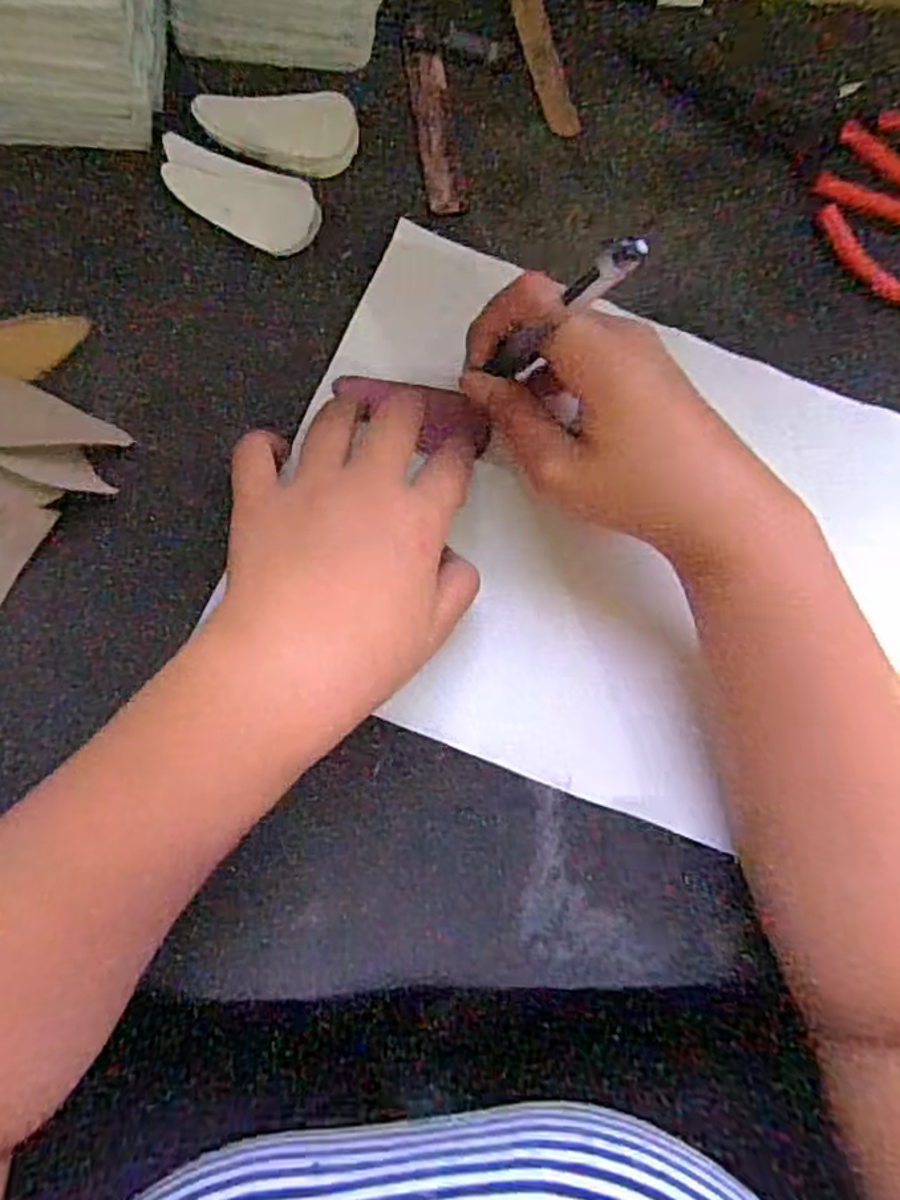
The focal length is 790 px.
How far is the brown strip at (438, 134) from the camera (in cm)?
38.0
